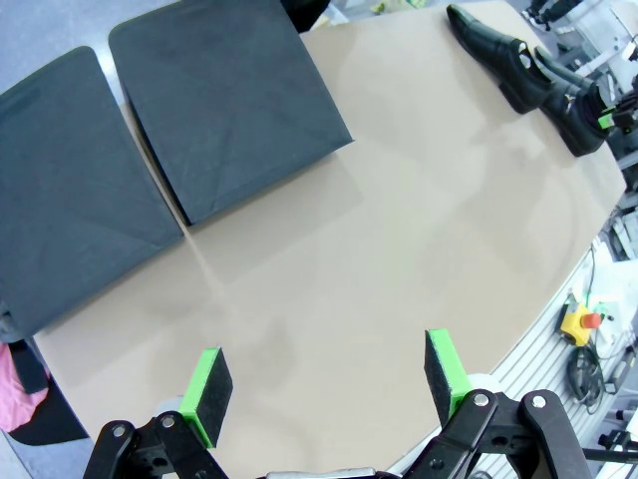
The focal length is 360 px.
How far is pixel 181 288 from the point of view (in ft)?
1.30

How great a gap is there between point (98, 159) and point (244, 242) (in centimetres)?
19.7

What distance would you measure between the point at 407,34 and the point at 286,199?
40.7cm

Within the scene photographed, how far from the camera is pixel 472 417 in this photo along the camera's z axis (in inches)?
3.24

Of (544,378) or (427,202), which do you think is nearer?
(427,202)

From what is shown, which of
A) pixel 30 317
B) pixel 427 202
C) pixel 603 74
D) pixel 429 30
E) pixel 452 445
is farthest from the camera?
pixel 603 74

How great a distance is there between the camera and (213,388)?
0.12m

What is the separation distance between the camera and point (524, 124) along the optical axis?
0.61 m

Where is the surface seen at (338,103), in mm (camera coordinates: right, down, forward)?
(26, -209, 503)

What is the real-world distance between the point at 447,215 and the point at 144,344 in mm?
445

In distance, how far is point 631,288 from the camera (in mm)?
615

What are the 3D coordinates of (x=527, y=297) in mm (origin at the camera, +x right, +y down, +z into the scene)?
(344, 86, 529)

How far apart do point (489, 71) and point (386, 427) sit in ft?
2.21

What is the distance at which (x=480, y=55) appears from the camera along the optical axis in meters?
0.59

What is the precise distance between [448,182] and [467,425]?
19.50 inches

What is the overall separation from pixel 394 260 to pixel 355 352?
0.13 m

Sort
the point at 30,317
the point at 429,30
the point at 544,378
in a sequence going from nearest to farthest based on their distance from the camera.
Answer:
the point at 30,317, the point at 429,30, the point at 544,378

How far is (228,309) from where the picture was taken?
1.338ft

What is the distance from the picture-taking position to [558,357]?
2.279ft

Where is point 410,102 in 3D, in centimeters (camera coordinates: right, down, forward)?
(14.4, -23.1, 54.0)

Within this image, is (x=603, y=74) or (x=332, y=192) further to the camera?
(x=603, y=74)

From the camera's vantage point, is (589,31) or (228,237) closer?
(228,237)

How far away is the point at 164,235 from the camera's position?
339 millimetres
